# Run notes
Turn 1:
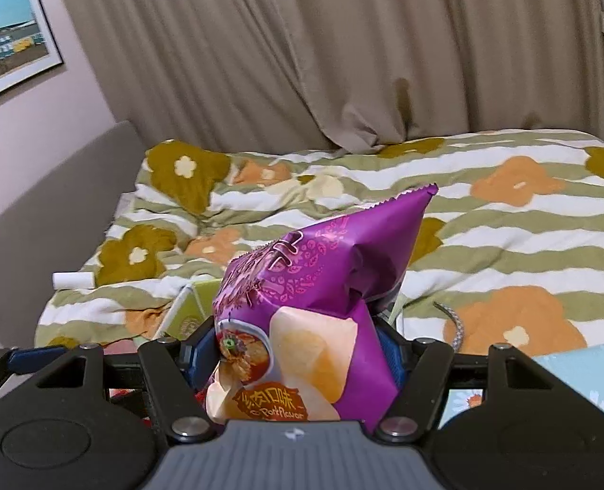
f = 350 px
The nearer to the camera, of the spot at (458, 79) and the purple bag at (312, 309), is the purple bag at (312, 309).
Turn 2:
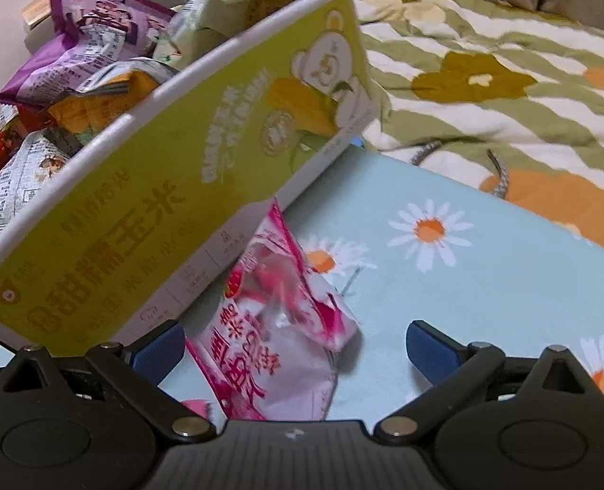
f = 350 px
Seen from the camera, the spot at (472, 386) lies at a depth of 2.7 inches.
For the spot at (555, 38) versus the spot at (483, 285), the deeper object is the spot at (555, 38).
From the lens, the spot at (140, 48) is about 7.3 inches away.
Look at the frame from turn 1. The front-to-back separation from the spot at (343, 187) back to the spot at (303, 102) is 10.1 inches.
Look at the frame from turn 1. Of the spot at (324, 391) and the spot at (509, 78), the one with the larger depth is the spot at (509, 78).
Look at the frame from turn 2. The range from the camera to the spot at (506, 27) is 26.5 inches.
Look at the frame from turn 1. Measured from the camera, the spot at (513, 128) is 46.2 inches away.
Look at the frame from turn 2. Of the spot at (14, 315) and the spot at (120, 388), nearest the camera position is the spot at (120, 388).
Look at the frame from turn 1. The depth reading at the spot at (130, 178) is 56.2 inches.
